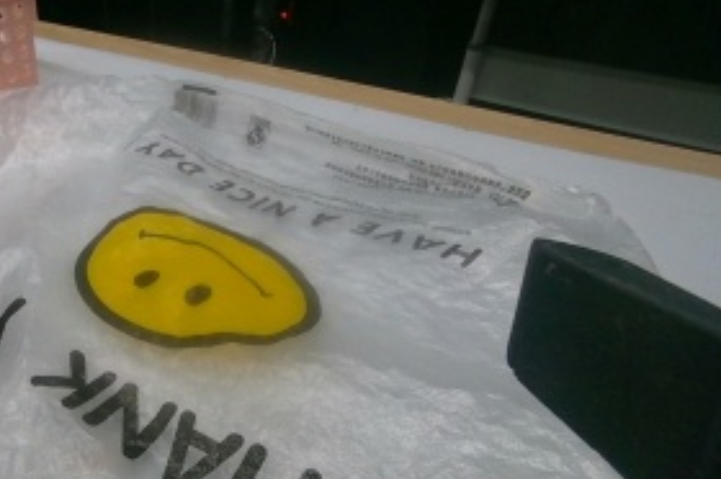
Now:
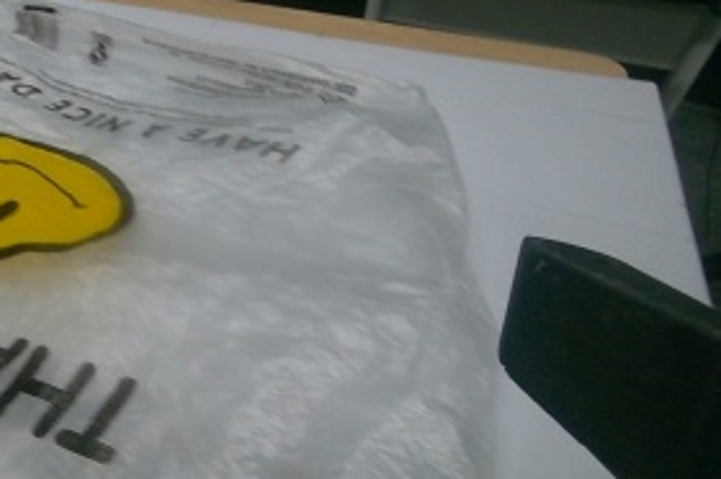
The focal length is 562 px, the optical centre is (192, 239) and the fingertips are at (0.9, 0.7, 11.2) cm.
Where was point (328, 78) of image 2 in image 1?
[499, 179]
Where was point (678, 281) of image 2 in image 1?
out of view
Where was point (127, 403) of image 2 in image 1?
out of view
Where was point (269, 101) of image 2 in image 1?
[436, 198]
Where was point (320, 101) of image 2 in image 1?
[492, 203]
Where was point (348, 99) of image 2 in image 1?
[520, 202]
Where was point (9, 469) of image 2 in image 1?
out of view
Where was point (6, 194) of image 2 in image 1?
[194, 276]
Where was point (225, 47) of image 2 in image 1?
[392, 141]
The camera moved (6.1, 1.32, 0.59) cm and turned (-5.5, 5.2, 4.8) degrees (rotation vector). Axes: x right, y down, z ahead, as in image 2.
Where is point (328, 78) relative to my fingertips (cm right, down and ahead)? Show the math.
Same point in image 1: (499, 179)
Lens distortion: small
Corrected for the turn = (499, 179) rotated by (5.5, -5.2, -4.8) degrees = (432, 105)
Parallax in x = 432 − 328 = 104 px
Pixels from centre = 432 − 192 = 240 px
Depth = (focal length × move right − pixels from centre × move ahead) / parallax = (562 × 6.1 − 240 × 0.59) / 104 = (3428.2 − 141.6) / 104 = 3286.6 / 104 = 31.6 cm
Right of the camera = (x − centre x) × depth / focal length = (328 − 192) × 31.6 / 562 = 7.6 cm
Down from the camera = (y − centre y) × depth / focal length = (78 − 239) × 31.6 / 562 = -9.1 cm
Offset = (right, down, depth) − fingertips = (7.6, -9.1, 31.6) − (0.9, 0.7, 11.2) = (6.7, -9.8, 20.4) cm
Would the fingertips close on that exact spot? no
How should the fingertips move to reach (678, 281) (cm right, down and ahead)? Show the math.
Same point in image 1: out of view, so can't triangulate
Estimated depth ≈ 20.8 cm
Right of the camera ≈ 18.2 cm
Down from the camera ≈ 1.6 cm
Offset = (right, down, depth) − fingertips = (18.2, 1.6, 20.8) − (0.9, 0.7, 11.2) = (17.3, 0.9, 9.6) cm
Would the fingertips close on that exact spot? no
